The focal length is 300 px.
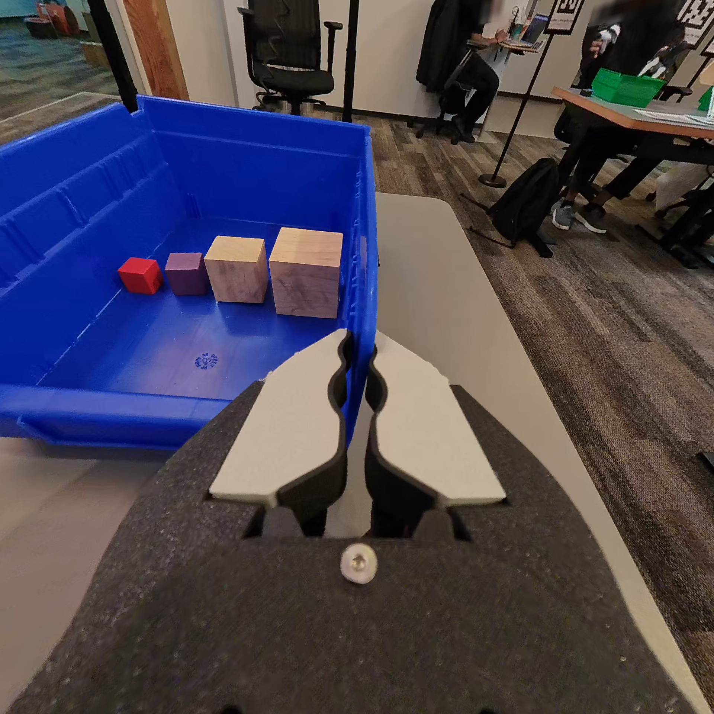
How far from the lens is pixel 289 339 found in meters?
0.23

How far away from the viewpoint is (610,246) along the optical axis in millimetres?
2055

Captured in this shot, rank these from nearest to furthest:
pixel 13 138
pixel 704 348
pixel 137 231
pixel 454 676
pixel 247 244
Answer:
pixel 454 676
pixel 247 244
pixel 137 231
pixel 704 348
pixel 13 138

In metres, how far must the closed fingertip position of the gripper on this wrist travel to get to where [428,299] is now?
0.17

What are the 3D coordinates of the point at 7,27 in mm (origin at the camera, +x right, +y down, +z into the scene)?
(-4722, -4455, 4053)

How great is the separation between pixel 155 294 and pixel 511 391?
29.6 centimetres

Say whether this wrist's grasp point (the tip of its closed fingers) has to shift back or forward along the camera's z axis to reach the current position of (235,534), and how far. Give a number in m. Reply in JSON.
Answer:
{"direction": "back", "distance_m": 0.087}

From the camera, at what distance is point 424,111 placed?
362.9 cm

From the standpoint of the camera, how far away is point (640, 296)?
168.6 cm

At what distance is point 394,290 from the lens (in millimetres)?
294

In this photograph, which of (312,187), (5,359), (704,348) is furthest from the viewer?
(704,348)

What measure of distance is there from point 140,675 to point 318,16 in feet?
10.11

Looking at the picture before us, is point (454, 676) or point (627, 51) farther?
point (627, 51)

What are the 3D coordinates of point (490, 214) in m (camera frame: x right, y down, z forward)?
(0.958, -1.023, 2.153)

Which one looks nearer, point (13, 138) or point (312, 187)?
point (312, 187)

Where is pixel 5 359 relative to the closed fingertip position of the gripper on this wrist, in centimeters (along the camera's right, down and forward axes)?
(-19.2, 1.2, 2.0)

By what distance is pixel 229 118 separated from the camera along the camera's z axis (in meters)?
0.27

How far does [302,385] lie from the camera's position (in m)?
0.09

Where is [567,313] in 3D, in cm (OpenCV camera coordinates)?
(106.3, -22.1, 151.4)

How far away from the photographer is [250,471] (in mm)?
67

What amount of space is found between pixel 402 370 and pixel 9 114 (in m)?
4.18

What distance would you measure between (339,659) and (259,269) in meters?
0.23

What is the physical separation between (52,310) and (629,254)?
9.184 feet

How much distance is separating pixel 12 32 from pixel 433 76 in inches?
225.22

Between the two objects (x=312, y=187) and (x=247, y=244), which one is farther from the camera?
(x=312, y=187)

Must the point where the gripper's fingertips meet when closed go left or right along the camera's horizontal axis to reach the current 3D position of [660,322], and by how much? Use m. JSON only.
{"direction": "right", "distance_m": 1.558}

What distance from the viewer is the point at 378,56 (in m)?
3.22
